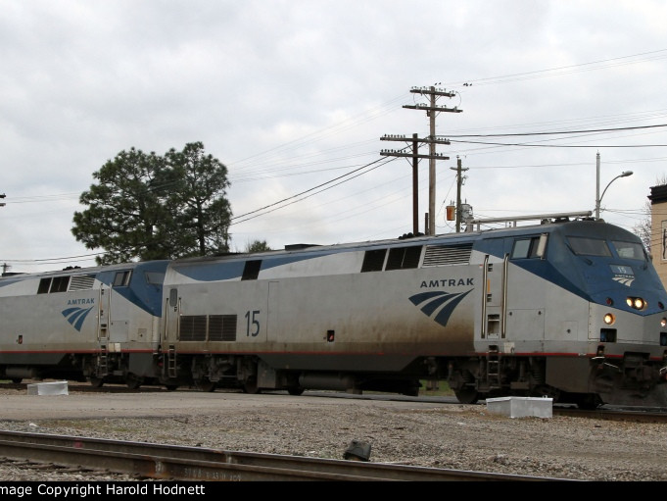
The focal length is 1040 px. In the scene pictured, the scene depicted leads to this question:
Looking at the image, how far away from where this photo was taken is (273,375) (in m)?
26.4

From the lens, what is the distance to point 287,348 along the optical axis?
1014 inches

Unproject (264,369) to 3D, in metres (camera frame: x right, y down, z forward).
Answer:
(-1.77, 3.05, 26.66)

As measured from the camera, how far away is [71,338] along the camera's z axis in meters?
32.3

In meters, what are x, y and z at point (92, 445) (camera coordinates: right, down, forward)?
(-2.70, 2.19, 11.63)

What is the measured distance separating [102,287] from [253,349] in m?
7.01

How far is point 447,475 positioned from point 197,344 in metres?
20.0

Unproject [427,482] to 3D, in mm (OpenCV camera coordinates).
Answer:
(745, 1839, 8201)

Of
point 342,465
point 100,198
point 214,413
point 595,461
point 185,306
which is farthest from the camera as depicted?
point 100,198

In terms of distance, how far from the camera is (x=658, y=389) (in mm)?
20198

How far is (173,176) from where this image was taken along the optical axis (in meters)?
62.2

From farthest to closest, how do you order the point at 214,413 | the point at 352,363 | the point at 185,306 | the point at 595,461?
the point at 185,306 → the point at 352,363 → the point at 214,413 → the point at 595,461

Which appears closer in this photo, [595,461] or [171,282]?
[595,461]

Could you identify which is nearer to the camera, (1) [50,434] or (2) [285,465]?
(2) [285,465]

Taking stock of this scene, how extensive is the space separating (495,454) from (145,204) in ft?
167

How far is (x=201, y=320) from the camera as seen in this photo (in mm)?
28231

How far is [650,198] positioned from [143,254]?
28.6 m

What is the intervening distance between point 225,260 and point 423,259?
23.5 ft

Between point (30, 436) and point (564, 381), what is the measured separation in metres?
11.0

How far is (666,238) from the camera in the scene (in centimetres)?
5438

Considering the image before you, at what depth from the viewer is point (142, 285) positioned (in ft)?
98.5

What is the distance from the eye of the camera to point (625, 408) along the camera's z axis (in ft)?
77.9

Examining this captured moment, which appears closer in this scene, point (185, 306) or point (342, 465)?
point (342, 465)
